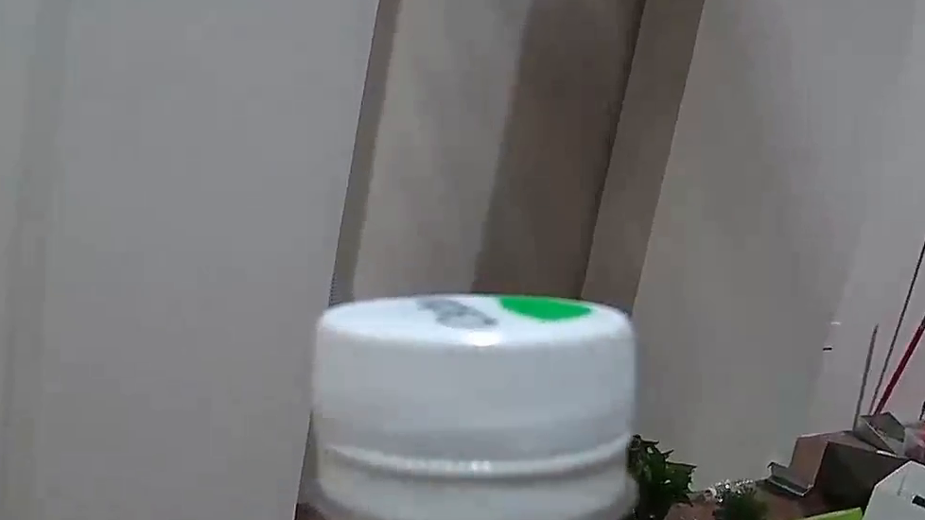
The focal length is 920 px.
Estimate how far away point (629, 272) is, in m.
2.171
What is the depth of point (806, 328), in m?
2.629
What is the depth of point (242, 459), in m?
1.661
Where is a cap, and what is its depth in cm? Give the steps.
Pixel: (466, 415)
Endpoints: (314, 416), (632, 422)
Size in the image = sqrt((632 - 314)^2 + (422 - 416)^2) = 318 px
Real size ≈ 3.2 cm
Depth = focal length * real size / size in the image = 920 * 3.2 / 318 = 9.3 cm
